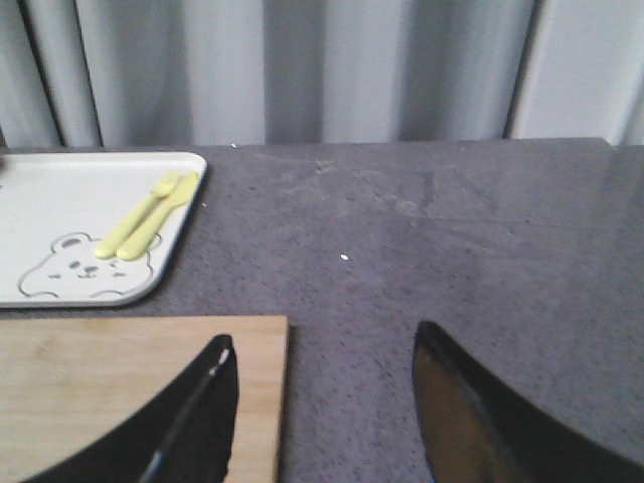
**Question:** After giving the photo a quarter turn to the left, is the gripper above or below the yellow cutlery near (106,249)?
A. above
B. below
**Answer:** A

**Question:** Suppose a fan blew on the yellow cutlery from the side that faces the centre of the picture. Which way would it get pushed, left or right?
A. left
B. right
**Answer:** A

